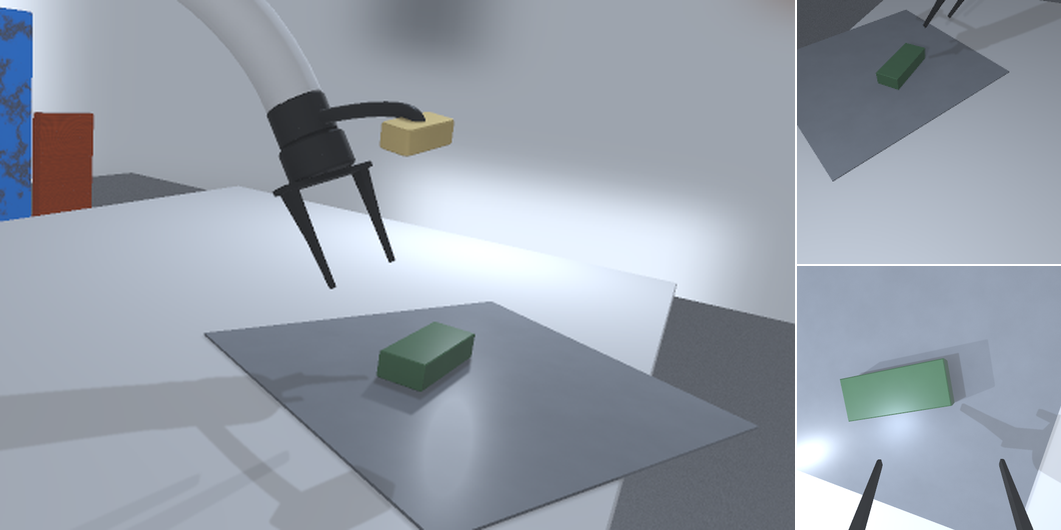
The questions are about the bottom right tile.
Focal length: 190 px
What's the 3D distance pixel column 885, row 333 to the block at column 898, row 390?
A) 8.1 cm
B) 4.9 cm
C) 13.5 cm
A
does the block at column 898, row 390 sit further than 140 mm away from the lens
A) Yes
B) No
A
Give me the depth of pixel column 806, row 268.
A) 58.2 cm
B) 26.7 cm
B
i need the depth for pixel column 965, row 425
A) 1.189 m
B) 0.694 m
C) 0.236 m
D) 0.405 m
C
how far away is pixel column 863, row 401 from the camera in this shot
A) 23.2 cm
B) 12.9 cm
A
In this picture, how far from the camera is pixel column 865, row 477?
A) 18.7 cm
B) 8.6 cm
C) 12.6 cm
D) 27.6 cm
D
